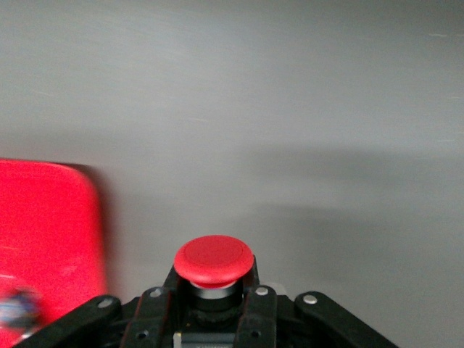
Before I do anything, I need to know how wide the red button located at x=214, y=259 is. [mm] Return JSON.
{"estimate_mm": 39}
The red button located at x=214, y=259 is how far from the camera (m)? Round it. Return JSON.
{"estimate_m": 0.13}
